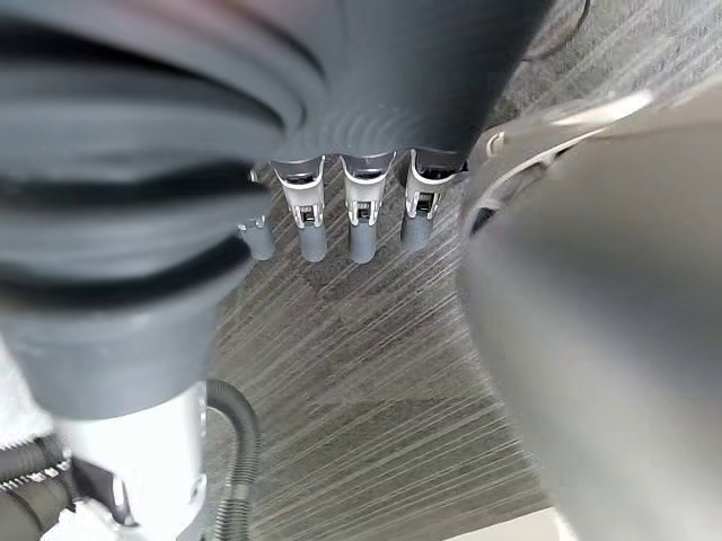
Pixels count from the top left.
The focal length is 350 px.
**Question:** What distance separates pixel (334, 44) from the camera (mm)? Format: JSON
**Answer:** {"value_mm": 65}

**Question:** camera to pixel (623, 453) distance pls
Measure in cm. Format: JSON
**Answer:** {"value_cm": 9.0}

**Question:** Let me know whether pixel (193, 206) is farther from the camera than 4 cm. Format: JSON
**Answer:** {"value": true}

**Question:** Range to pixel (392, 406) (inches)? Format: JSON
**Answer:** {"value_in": 28.1}

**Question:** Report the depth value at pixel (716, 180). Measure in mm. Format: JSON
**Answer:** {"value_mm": 97}

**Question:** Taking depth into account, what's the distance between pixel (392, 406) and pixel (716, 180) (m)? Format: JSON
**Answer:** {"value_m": 0.672}

